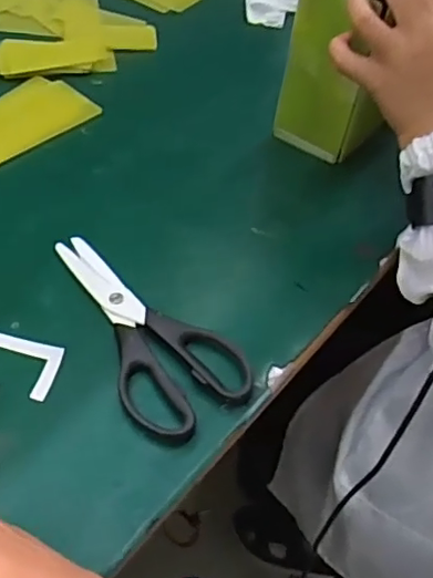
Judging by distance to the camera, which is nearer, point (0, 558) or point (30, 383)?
point (0, 558)

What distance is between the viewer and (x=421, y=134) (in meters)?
0.48

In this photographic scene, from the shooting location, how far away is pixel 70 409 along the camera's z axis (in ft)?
1.33

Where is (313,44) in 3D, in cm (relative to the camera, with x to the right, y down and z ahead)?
(7.4, -18.7, 52.2)

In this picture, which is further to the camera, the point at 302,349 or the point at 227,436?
the point at 302,349

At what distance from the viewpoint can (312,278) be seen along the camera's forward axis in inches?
19.40

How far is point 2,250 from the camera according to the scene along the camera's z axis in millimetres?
484

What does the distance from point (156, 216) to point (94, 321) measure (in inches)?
4.46

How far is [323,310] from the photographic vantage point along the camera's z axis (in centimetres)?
47.1

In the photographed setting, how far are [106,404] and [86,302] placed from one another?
85 millimetres

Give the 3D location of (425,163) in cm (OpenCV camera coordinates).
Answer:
(14.5, -8.6, 47.2)

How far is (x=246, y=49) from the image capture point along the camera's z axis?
0.69 m

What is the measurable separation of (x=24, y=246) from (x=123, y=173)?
4.44 inches

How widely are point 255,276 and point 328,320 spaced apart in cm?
6.3

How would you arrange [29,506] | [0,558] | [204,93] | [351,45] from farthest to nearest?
[204,93], [351,45], [29,506], [0,558]

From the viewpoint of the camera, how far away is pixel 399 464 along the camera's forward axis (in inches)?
22.93

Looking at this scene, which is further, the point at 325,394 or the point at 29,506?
the point at 325,394

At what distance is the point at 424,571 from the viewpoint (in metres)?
0.62

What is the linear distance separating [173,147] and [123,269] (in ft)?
0.48

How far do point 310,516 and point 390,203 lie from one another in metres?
0.38

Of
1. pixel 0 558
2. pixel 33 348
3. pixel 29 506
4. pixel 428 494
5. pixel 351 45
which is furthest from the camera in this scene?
pixel 428 494

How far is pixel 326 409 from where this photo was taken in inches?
25.63

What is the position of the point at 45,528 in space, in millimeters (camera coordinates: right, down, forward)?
(-108, 152, 385)
